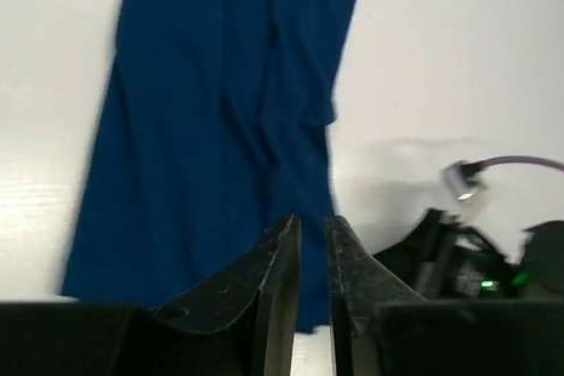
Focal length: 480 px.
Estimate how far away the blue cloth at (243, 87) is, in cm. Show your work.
Real size ≈ 20.3 cm
Edge pixels: (111, 70), (330, 99)
Size in the image = √((330 − 111)² + (99 − 70)²) = 221 px
Depth = focal length × real size / size in the image = 480 × 20.3 / 221 = 44.1 cm
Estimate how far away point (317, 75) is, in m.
0.478
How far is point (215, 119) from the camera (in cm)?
42.4
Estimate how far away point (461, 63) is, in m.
0.609
